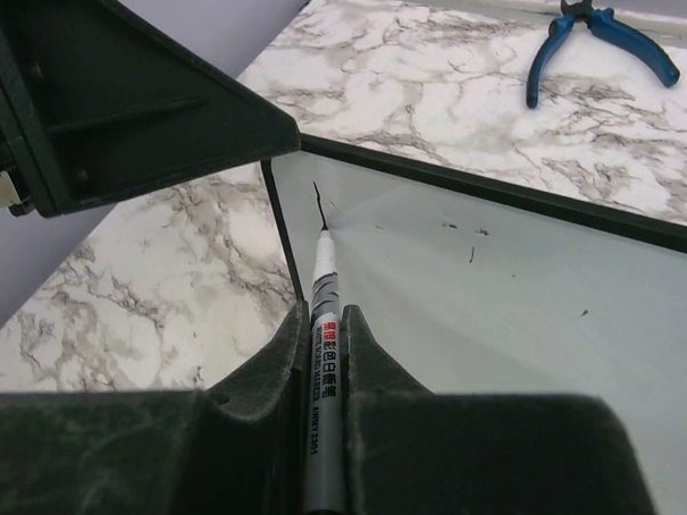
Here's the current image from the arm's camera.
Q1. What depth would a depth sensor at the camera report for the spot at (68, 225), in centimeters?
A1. 53.7 centimeters

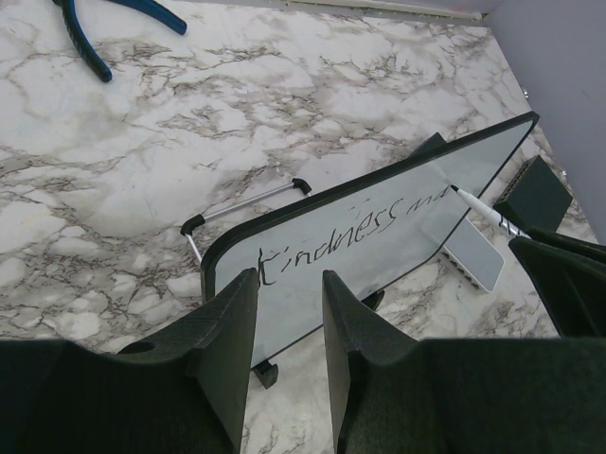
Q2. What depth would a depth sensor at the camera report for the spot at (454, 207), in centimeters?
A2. 34.3 centimeters

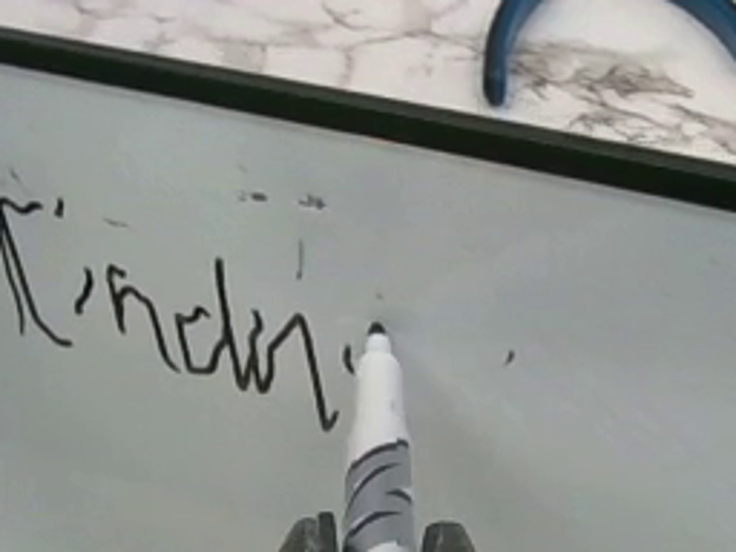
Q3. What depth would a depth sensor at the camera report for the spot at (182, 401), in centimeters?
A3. 23.4 centimeters

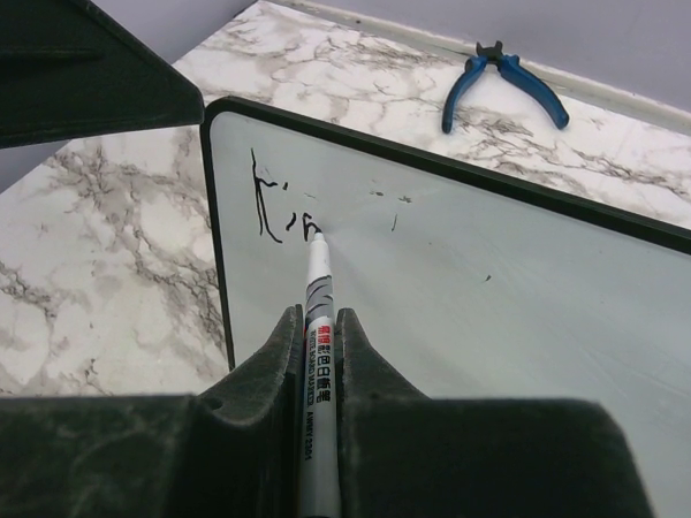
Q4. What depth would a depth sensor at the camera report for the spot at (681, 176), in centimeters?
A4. 40.4 centimeters

